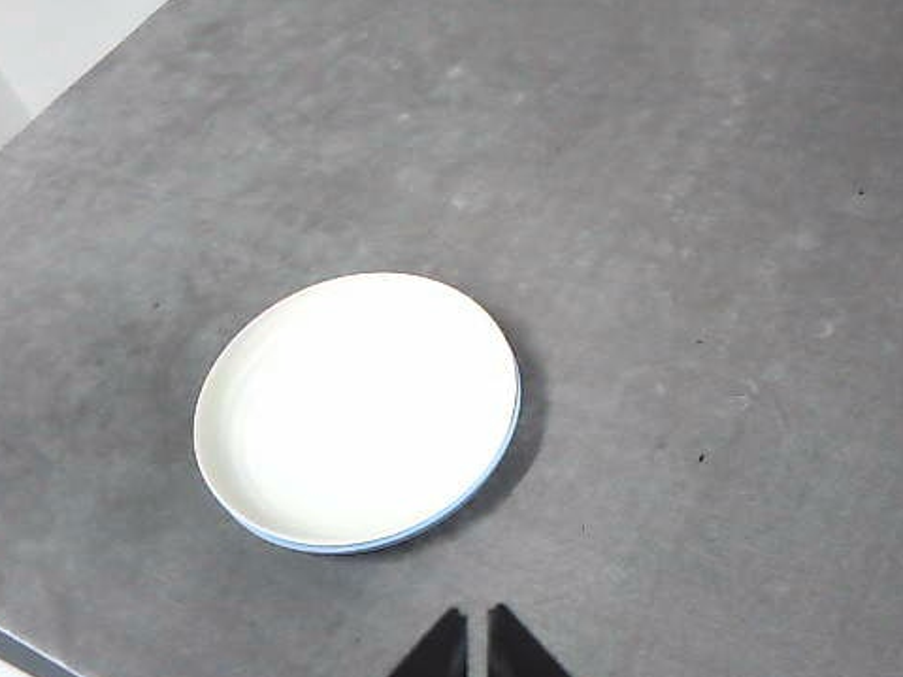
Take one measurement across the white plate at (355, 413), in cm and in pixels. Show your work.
True size: about 20.0 cm
Edges: (210, 486), (504, 339)
Apparent size = sqrt((504 - 210)^2 + (486 - 339)^2) = 329 px
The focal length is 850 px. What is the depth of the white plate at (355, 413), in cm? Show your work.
Distance = focal length * true size / apparent size = 850 * 20.0 / 329 = 51.7 cm
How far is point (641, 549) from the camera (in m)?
0.457
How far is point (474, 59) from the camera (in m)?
0.765
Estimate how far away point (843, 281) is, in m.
0.532
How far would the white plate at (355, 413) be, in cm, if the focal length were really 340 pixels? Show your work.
Distance = focal length * true size / apparent size = 340 * 20.0 / 329 = 20.7 cm
